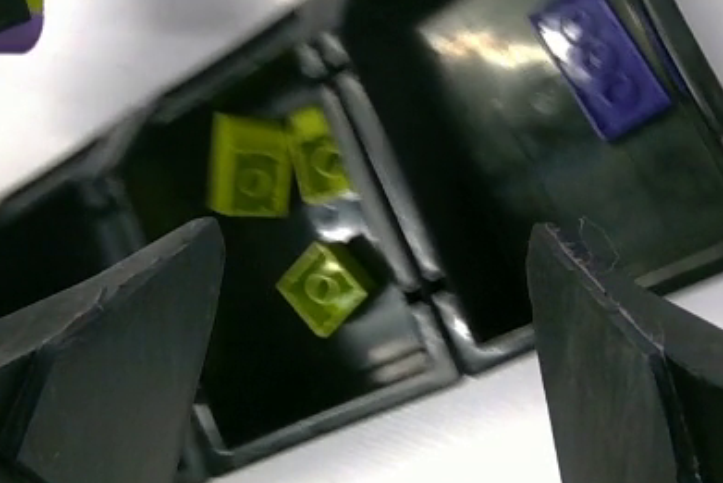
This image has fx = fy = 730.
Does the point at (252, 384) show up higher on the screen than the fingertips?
Nope.
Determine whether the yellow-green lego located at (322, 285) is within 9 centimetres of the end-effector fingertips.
Nope
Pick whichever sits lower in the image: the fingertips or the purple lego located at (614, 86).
The fingertips are lower in the image.
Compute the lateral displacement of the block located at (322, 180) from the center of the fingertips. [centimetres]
3.1 centimetres to the left, more or less.
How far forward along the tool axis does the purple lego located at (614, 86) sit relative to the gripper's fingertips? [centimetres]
Looks like 13.3 centimetres.
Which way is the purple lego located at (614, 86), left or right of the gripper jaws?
I'd say right.
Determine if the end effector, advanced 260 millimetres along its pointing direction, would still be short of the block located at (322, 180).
Nope
